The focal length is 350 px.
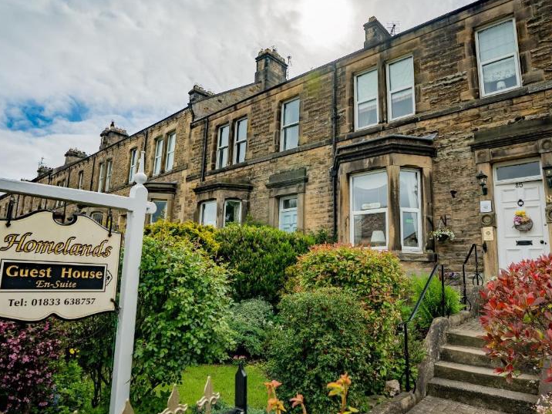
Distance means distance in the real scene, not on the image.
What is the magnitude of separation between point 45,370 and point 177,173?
15.6 metres

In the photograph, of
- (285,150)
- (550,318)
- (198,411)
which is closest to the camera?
(550,318)

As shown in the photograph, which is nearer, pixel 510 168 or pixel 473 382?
pixel 473 382

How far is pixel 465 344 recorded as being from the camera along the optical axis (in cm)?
588

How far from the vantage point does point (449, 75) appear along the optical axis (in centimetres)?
1017

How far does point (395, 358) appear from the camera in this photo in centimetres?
537

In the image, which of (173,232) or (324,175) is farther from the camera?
(324,175)

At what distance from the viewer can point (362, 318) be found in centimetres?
477

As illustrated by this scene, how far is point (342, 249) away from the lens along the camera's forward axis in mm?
6316

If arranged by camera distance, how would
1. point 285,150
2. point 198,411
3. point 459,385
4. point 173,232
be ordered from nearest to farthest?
point 198,411 → point 459,385 → point 173,232 → point 285,150

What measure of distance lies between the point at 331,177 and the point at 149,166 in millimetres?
12746

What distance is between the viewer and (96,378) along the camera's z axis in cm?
416

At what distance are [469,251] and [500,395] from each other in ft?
14.9

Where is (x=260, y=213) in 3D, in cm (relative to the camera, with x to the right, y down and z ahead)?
(-61, 27, 1409)

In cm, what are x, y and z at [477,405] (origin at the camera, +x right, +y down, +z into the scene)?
(280, 275, 472)

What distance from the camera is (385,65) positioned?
11754 millimetres

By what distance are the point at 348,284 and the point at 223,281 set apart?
2383 mm

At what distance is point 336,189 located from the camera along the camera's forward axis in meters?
11.7

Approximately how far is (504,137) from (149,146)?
18.3 meters

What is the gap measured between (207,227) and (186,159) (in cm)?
973

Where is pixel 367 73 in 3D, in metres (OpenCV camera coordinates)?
(3.24, -4.71, 12.30)

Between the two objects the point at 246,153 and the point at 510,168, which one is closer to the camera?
the point at 510,168

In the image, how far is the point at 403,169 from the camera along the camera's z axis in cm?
1016
